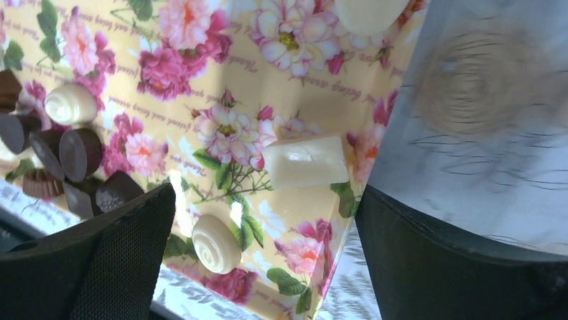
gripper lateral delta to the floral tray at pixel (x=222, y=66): 0.02 metres left
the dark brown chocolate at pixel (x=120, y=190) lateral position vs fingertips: 0.10 metres left
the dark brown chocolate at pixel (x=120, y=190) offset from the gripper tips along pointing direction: 0.03 metres
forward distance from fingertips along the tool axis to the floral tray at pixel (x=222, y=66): 0.05 metres
